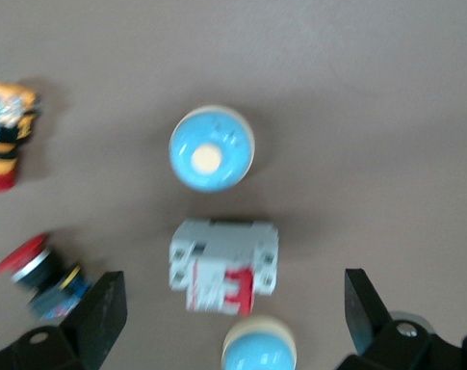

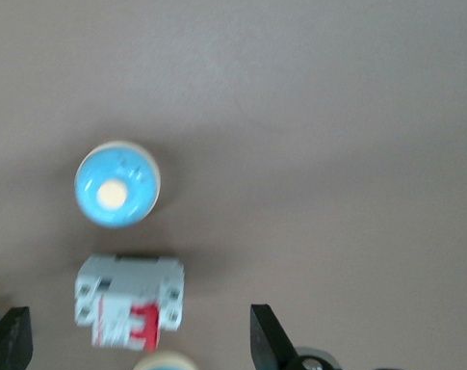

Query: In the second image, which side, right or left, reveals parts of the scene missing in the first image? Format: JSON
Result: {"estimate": "right"}
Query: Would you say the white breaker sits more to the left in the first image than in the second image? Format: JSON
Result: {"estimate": "no"}
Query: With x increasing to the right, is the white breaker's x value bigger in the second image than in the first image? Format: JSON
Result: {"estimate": "no"}
